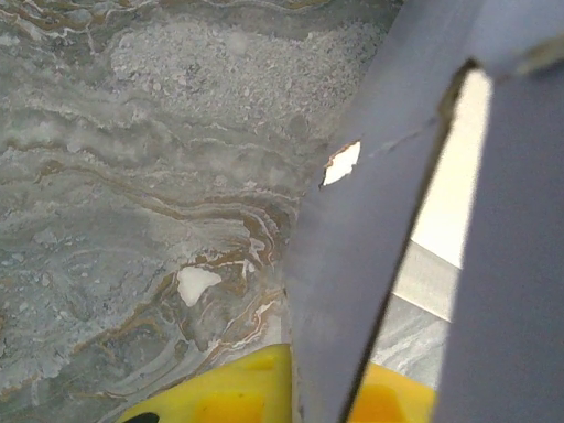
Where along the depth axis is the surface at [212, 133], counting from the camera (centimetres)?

roughly 22.4 centimetres

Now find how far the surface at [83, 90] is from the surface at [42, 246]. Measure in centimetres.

roughly 8.0 centimetres

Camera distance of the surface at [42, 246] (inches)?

roughly 8.4 inches

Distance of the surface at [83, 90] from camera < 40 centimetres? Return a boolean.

true

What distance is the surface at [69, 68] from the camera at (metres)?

roughly 0.216 metres

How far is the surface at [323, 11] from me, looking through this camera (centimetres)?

roughly 23.4 centimetres

